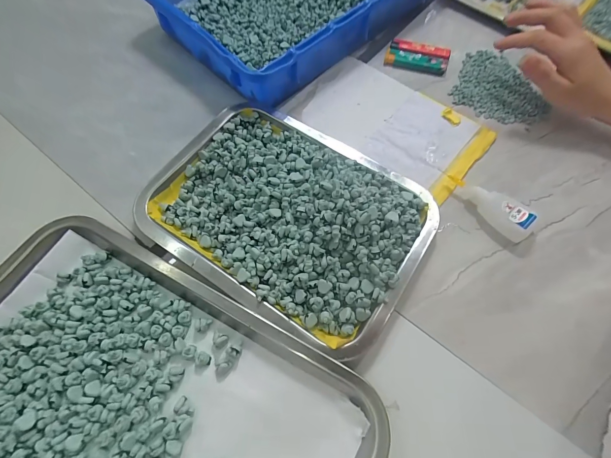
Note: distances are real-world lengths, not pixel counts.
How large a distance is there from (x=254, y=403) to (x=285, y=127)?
0.273 m

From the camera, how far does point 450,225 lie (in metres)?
0.320

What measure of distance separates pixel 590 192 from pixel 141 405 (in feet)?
1.577

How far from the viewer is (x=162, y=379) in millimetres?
247

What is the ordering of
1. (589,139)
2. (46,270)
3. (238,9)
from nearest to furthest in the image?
1. (46,270)
2. (589,139)
3. (238,9)

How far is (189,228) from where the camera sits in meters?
0.309

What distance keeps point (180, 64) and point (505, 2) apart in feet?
1.693

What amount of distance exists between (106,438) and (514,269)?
372 millimetres

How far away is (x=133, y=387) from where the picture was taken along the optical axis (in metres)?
0.245

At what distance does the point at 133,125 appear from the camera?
0.384 m

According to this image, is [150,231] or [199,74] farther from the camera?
[199,74]

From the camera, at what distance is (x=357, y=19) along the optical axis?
0.388 m

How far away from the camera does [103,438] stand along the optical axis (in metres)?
0.231

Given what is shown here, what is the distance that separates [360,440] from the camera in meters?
0.228

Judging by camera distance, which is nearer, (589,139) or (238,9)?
(589,139)

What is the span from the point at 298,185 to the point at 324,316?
12.4 cm

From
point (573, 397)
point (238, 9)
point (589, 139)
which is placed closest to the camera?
point (573, 397)

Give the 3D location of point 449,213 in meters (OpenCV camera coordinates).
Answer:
(0.149, -0.016, 0.324)

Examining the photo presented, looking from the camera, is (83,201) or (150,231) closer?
(150,231)

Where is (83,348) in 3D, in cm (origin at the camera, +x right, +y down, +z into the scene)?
(-18.3, 9.9, 25.7)

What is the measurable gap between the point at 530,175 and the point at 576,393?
0.704ft

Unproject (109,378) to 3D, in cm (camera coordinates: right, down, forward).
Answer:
(-15.6, 11.9, 24.7)

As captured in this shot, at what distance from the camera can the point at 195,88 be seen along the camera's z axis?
404 mm
